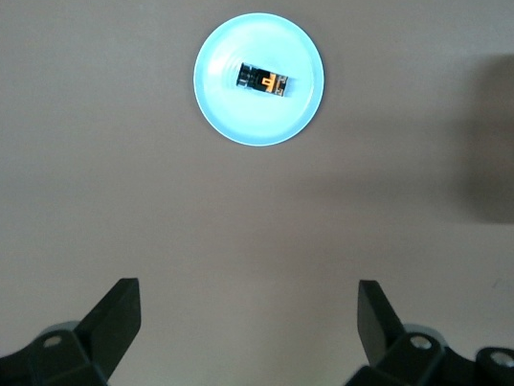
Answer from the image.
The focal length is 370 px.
Query: In the camera's picture, would you move the gripper up or down to point at the plate near column 230, row 119?
Result: up
Query: Distance from the jaw tips to the plate near column 230, row 119 along the approach axis?
Result: 0.397 meters
Query: So is the plate near column 230, row 119 left of the fingers, or right of them?
Result: left
